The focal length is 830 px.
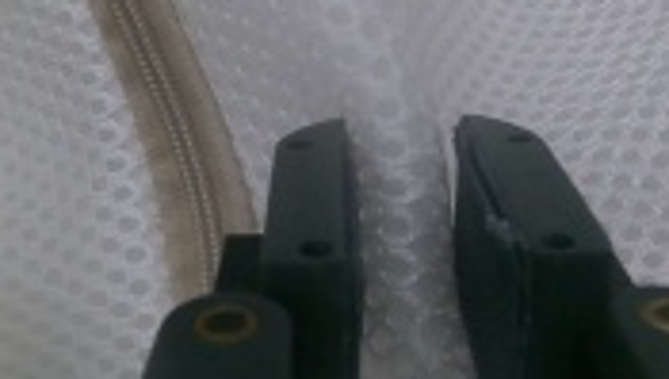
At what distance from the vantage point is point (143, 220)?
0.123 meters

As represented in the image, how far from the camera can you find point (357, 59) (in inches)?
4.23

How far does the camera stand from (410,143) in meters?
0.100

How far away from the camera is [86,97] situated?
0.420 ft

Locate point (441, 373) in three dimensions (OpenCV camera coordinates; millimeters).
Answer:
(12, 21, 96)

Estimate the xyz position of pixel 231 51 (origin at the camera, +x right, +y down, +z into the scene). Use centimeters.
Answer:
(-1.5, -2.0, 11.7)

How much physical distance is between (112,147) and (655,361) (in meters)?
0.089

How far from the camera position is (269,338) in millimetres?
65

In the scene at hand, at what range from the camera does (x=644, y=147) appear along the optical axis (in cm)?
14.1

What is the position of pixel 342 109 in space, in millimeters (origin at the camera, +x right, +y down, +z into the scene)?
(1, -10, 107)

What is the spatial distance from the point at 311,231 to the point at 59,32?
68 millimetres

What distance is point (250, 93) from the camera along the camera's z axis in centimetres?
11.6

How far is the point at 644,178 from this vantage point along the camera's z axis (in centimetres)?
13.6

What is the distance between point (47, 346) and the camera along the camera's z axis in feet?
0.376
